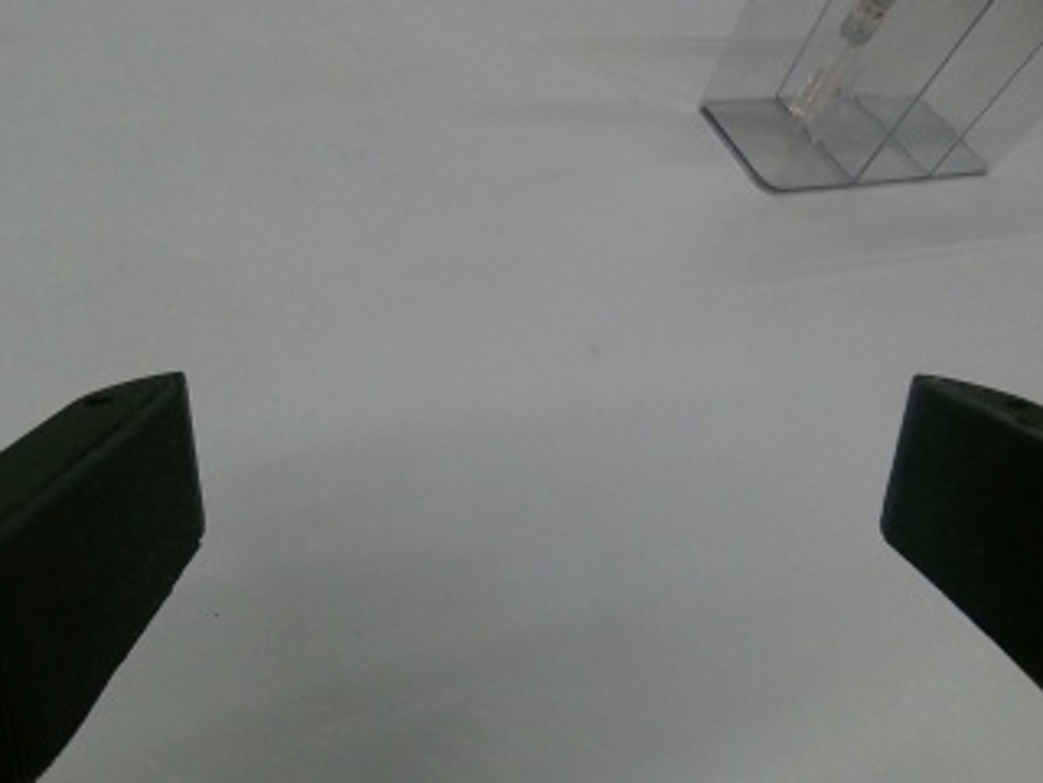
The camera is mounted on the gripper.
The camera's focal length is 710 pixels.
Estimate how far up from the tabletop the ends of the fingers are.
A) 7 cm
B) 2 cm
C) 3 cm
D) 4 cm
A
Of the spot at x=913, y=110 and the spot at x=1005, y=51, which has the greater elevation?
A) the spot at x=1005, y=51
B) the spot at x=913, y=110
A
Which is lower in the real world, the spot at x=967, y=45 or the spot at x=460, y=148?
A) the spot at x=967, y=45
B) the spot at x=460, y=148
B
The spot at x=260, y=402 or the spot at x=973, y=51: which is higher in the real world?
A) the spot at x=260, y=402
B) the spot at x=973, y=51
B
